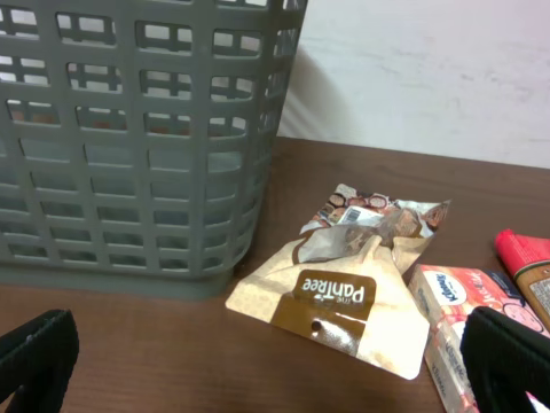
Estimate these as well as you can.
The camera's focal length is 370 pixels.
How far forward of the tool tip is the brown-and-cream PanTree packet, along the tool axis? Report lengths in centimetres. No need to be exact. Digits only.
17

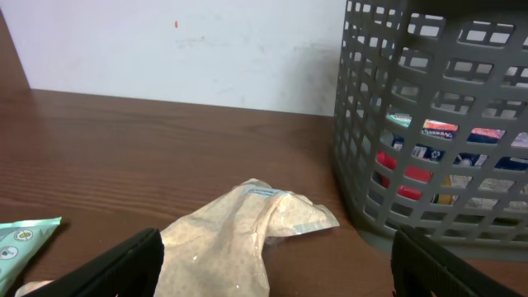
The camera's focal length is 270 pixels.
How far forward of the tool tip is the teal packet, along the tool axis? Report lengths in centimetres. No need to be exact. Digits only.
12

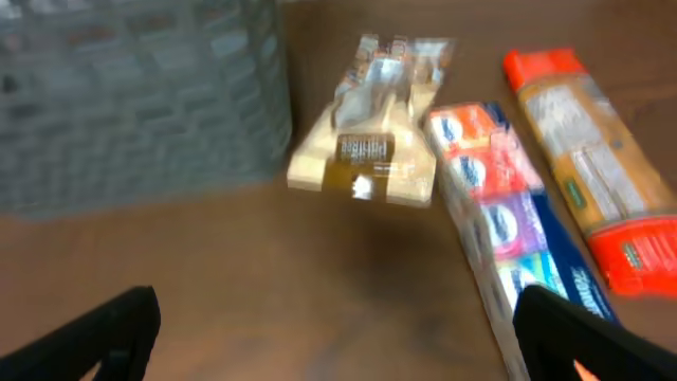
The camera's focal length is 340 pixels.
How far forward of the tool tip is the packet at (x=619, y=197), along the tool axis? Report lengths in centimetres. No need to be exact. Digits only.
20

